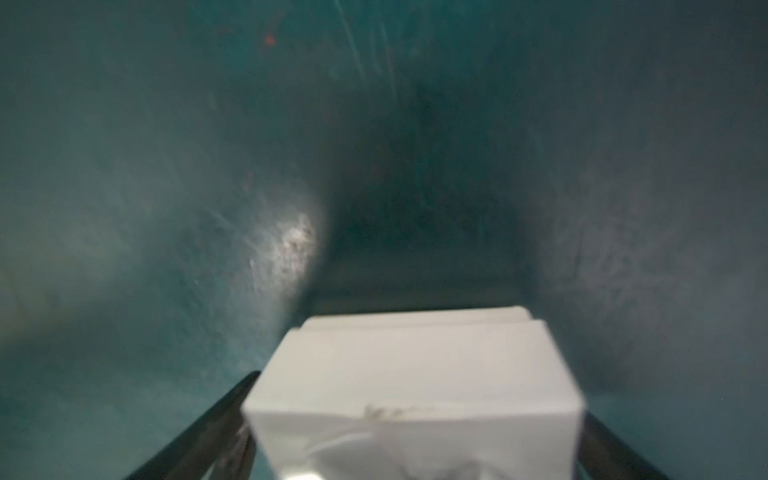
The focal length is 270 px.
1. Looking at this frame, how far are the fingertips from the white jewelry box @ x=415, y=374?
~3.3 centimeters.
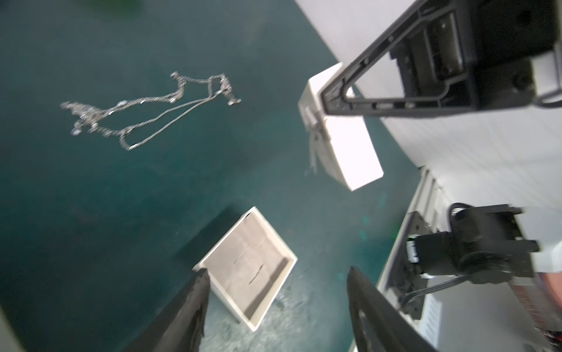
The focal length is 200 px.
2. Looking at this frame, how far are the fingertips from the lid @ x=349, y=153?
~8.4 centimeters.
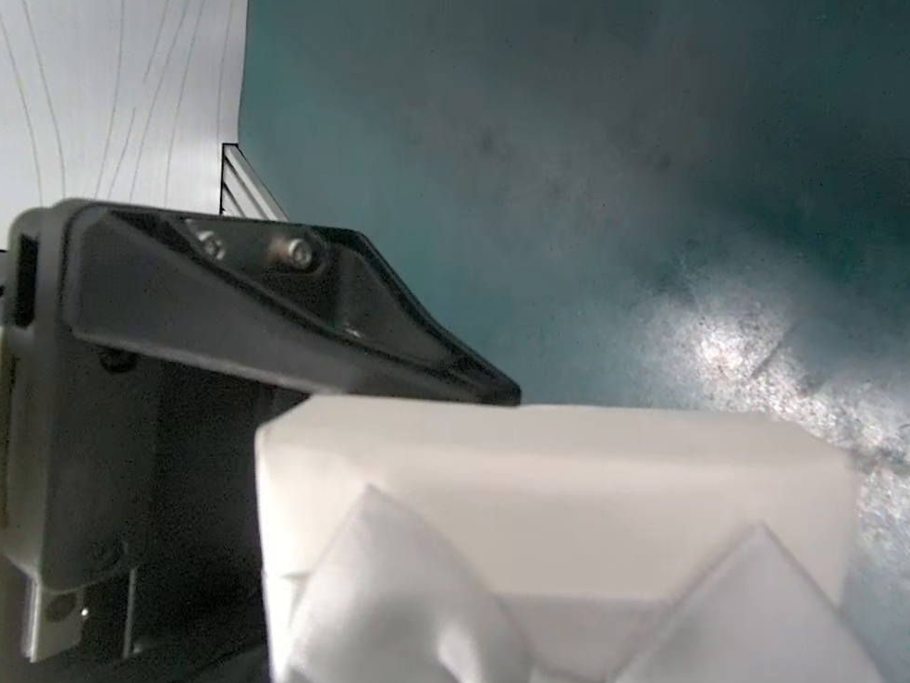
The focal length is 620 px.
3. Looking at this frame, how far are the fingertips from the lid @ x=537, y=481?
~4.0 centimeters.
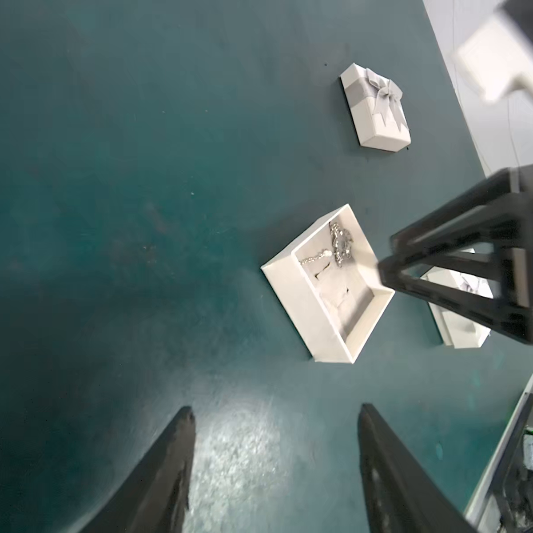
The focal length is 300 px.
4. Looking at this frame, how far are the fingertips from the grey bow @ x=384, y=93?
~32.4 centimeters.
